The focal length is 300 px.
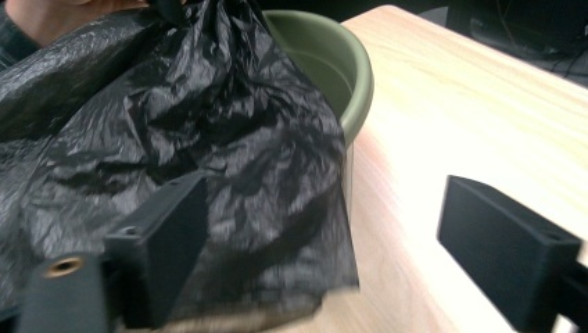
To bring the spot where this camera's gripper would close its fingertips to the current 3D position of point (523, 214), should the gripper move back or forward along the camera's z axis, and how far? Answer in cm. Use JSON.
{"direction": "back", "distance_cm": 4.7}

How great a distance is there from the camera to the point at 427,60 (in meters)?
0.49

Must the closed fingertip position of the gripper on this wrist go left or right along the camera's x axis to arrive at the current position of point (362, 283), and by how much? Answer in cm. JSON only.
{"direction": "right", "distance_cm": 5.6}

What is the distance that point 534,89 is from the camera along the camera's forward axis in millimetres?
400

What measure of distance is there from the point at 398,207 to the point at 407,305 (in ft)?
0.34

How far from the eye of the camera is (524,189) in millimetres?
312

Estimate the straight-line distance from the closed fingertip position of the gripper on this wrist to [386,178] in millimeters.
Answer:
265

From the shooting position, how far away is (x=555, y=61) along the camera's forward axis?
138.5cm

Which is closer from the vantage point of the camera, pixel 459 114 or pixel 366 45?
pixel 459 114

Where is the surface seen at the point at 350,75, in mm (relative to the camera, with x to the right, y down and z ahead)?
(38, -61, 203)

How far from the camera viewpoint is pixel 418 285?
0.896 feet

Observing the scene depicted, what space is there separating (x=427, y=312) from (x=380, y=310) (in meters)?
0.04

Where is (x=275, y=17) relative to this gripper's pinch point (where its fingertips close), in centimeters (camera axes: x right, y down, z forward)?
(-2.4, -12.9, 13.4)

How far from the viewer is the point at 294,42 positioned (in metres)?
0.25

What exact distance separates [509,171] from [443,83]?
17.2 cm

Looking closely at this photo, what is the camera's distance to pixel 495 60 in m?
0.45

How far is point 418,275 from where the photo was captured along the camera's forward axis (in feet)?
0.92

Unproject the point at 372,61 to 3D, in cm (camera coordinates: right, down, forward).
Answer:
(13.6, -18.1, 52.0)

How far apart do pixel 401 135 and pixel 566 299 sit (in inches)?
13.93

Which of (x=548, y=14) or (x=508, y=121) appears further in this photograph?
(x=548, y=14)

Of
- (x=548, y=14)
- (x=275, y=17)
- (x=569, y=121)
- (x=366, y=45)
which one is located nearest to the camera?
(x=275, y=17)

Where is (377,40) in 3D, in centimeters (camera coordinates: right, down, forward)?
(15.7, -23.3, 55.9)

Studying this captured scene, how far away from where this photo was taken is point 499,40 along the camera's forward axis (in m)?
1.48

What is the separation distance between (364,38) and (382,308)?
48.5 centimetres

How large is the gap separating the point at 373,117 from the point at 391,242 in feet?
0.63

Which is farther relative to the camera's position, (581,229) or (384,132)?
(384,132)

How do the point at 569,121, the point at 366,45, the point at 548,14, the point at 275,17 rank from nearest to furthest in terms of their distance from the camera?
the point at 275,17, the point at 569,121, the point at 366,45, the point at 548,14
